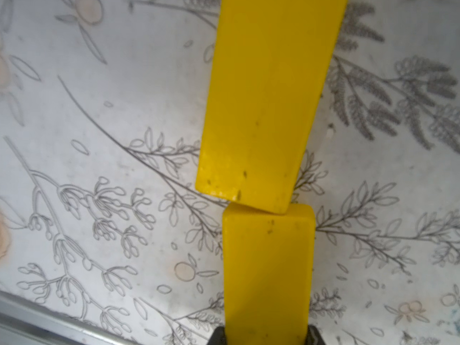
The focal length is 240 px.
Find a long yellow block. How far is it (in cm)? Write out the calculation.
Location: (267, 241)
Opposite edges: (225, 309), (308, 309)
Size in pixels = 308 - 225 = 83 px
True size ≈ 2.8 cm
Distance = focal length · true size / size in pixels = 240 · 2.8 / 83 = 8.1 cm
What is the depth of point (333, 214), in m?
0.089
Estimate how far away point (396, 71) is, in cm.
7.2
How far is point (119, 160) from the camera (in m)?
0.088
